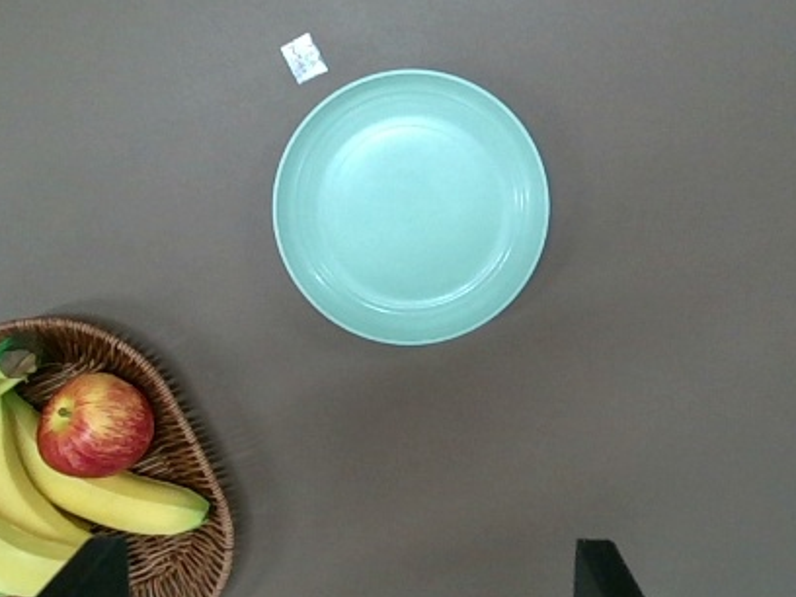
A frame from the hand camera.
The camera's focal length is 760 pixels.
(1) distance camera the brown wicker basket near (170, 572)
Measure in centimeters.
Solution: 60.5 cm.
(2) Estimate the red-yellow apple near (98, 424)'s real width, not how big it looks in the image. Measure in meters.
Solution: 0.079 m.
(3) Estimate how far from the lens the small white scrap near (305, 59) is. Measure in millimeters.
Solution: 545 mm.
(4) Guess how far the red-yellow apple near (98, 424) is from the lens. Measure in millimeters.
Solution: 524 mm.
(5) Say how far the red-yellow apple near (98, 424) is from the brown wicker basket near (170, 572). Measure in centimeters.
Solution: 16.0 cm.
